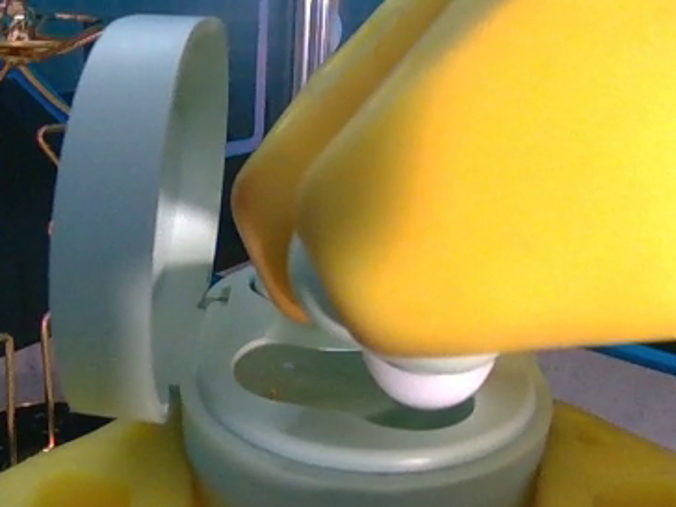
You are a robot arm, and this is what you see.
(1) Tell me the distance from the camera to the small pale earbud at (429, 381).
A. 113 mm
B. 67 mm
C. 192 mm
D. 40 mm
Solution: B. 67 mm
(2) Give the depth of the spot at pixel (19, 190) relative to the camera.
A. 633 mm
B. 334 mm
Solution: A. 633 mm
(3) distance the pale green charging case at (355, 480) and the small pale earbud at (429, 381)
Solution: 11 mm.
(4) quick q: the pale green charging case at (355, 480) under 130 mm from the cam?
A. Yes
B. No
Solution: A. Yes
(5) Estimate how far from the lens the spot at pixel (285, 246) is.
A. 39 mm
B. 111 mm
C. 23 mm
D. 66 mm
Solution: D. 66 mm
